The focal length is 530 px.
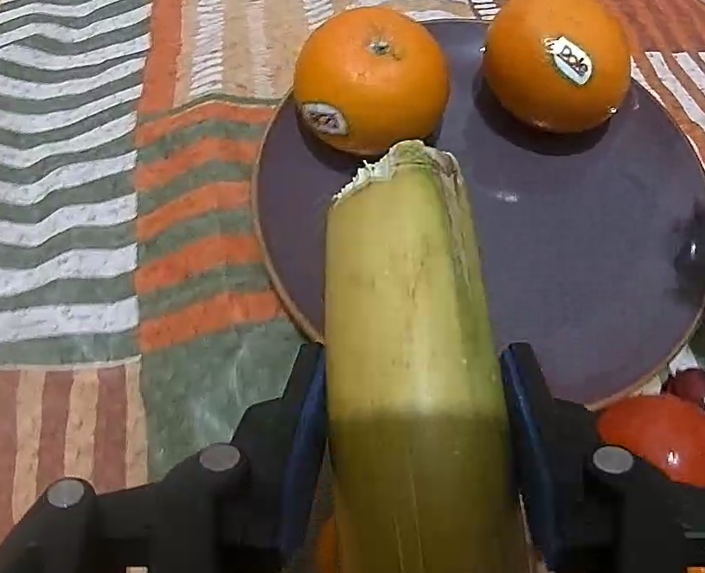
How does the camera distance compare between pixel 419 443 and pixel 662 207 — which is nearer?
pixel 419 443

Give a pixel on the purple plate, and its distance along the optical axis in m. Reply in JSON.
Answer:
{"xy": [592, 253], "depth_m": 0.201}

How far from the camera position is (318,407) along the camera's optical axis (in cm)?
10.3

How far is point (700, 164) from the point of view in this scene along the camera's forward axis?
0.657ft

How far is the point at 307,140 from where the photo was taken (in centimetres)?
21.6

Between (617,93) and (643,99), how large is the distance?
41 millimetres

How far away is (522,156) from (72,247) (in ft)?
0.672

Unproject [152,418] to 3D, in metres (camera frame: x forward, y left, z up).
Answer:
(0.181, 0.074, -0.049)

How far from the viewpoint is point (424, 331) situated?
9.8 cm

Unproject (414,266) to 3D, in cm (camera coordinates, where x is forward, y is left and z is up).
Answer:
(10.4, -1.2, 0.4)

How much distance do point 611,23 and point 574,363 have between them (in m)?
0.145

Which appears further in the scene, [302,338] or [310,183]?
[310,183]

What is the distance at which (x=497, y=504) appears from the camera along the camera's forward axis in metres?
0.088

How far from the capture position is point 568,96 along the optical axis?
0.189 metres

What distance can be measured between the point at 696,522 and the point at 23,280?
245mm

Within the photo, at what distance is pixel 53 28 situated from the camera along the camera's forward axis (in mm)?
268

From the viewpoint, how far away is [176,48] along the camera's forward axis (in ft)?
0.863

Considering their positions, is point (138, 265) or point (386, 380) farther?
point (138, 265)
